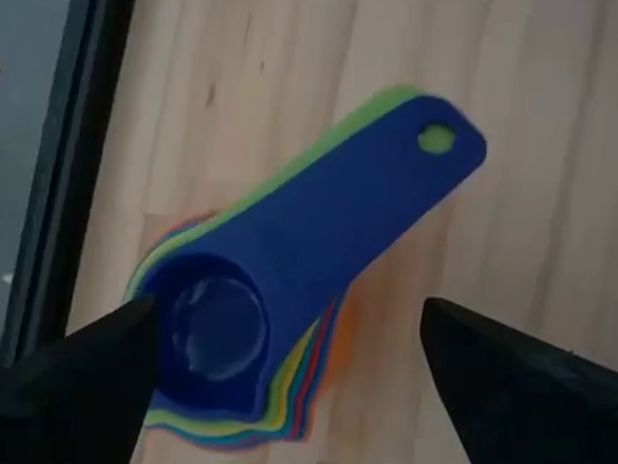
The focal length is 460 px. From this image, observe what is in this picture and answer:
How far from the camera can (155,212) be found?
23.8 cm

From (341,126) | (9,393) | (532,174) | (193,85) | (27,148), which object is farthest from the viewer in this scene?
(27,148)

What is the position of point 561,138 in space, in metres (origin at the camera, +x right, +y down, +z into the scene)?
(0.094, -0.035, 0.184)

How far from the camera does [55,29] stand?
143.4 cm

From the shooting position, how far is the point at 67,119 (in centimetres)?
24.5

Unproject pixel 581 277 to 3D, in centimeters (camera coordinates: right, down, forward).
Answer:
(9.8, 1.6, 17.7)

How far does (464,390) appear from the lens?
0.09 meters

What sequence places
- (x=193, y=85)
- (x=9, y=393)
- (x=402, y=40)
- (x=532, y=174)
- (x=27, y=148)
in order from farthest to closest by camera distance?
(x=27, y=148)
(x=193, y=85)
(x=402, y=40)
(x=532, y=174)
(x=9, y=393)

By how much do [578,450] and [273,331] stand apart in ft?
0.27

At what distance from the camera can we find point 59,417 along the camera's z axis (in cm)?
5.6

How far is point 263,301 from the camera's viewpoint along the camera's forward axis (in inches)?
5.43

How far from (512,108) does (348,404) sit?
0.448 ft

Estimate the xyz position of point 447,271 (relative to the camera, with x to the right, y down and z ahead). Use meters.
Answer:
(0.054, 0.016, 0.191)

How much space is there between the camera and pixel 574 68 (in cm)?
18.5

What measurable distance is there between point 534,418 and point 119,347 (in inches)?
2.65

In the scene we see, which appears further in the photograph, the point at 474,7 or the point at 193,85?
the point at 193,85

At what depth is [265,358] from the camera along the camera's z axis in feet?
0.45

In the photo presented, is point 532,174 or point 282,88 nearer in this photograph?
point 532,174

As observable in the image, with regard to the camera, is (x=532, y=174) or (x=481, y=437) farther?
(x=532, y=174)

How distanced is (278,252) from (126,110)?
0.17m

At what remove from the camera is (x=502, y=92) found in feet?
0.63

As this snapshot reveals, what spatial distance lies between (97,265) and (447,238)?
0.593ft

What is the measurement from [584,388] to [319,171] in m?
0.09
